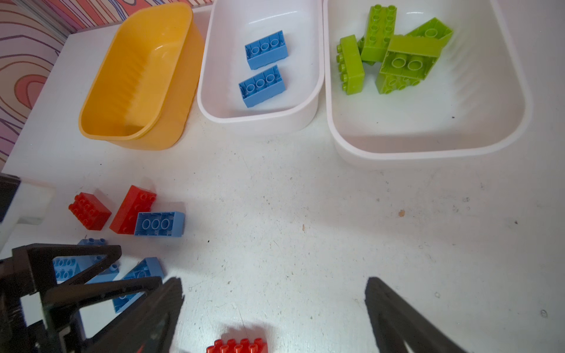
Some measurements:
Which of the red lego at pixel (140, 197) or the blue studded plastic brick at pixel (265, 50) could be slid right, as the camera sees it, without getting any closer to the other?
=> The blue studded plastic brick.
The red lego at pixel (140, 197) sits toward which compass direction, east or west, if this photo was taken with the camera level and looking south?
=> East.
